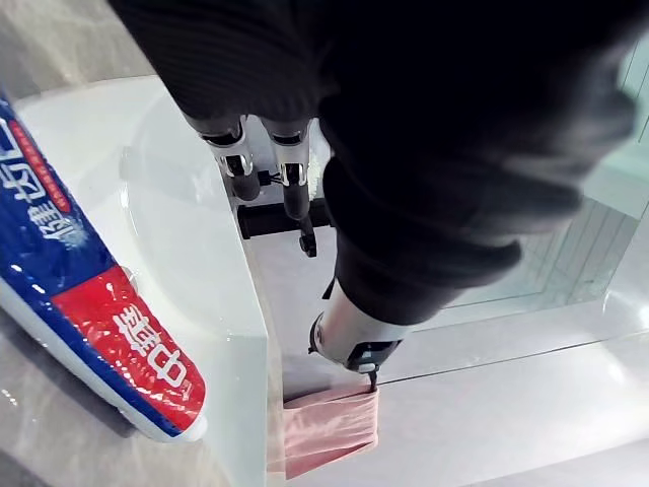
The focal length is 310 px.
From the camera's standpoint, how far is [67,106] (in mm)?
157

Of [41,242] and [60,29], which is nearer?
[41,242]

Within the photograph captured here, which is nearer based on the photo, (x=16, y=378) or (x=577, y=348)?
(x=16, y=378)

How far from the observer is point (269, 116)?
7.8cm

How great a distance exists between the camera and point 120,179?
0.362 metres

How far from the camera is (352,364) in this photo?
6.01 inches

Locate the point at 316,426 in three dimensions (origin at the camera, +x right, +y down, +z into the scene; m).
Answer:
(-0.046, 0.496, 0.893)

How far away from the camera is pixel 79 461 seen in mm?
112

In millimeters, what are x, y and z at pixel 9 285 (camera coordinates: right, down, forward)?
(-99, 9, 92)

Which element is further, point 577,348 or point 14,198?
point 577,348

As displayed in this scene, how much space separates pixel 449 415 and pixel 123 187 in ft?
3.901

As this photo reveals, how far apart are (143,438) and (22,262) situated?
4.16 inches

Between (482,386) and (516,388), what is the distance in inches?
5.65

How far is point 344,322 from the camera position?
0.111 metres

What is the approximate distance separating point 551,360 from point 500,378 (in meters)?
0.180

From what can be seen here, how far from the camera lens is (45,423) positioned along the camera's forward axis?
10.0 centimetres

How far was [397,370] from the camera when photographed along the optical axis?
0.943 metres
